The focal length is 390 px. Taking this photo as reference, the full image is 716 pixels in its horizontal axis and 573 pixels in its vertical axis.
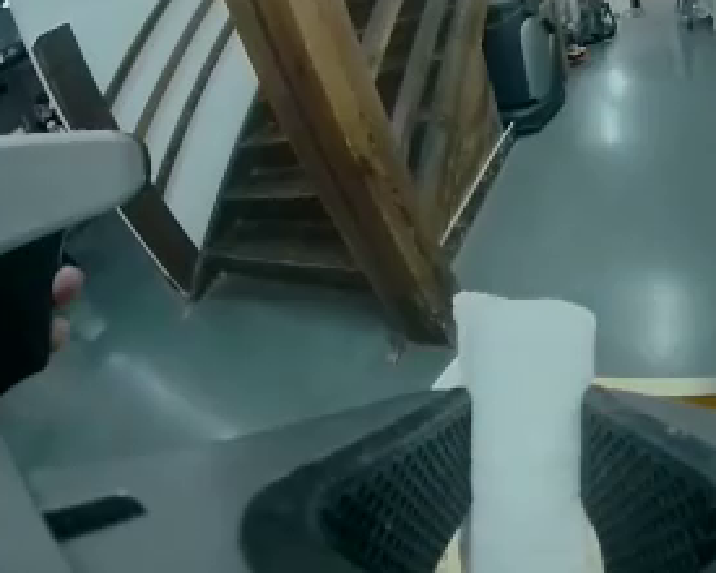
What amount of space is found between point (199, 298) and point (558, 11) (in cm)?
248.9

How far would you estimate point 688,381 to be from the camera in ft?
0.70

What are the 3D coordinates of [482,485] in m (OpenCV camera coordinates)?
(0.033, 0.060, 0.112)

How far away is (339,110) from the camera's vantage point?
0.72 meters

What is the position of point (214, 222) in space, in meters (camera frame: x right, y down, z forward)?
(-0.727, -0.297, 2.087)

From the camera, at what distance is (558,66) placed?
1.71 metres

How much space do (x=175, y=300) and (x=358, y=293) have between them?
1141mm

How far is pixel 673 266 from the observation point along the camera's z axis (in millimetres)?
886

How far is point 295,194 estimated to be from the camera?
1688 millimetres

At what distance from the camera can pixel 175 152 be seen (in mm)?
1934

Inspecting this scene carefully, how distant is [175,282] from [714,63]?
3311 millimetres

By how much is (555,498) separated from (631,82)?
253.6 centimetres

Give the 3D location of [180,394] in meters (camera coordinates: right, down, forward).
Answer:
(-0.695, 0.420, 1.629)

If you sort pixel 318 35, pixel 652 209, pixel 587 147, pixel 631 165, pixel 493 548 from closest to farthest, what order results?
pixel 493 548 < pixel 318 35 < pixel 652 209 < pixel 631 165 < pixel 587 147

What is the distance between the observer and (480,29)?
4.597 ft

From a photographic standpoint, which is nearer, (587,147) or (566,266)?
(566,266)

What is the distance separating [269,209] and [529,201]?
3.776 feet

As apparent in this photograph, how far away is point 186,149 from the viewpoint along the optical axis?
6.446 feet

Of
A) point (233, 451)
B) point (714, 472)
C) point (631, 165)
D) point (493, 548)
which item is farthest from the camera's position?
point (631, 165)

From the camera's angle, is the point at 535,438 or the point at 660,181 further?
the point at 660,181

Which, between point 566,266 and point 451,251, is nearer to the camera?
point 566,266

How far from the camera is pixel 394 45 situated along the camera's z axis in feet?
3.42

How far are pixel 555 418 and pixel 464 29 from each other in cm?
161.3
